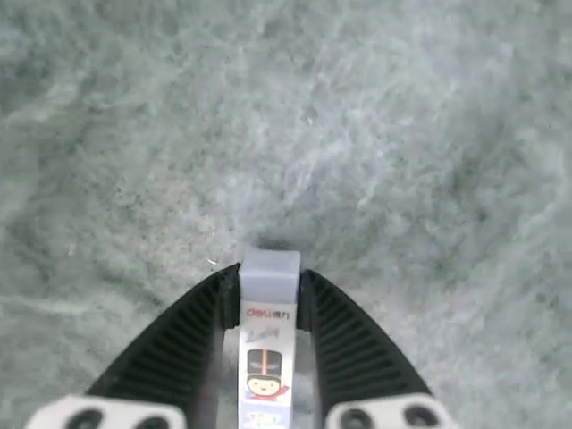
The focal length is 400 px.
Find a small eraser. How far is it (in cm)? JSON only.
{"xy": [265, 345], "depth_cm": 12.5}
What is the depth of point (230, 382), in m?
0.155
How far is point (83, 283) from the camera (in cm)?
14.0
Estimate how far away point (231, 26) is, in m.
0.111
